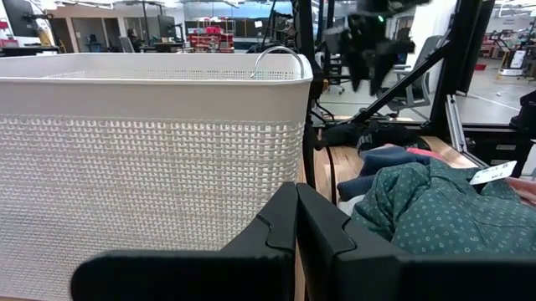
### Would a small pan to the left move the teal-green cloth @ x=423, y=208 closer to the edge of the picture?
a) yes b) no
a) yes

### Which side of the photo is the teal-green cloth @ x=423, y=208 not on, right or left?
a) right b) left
b) left

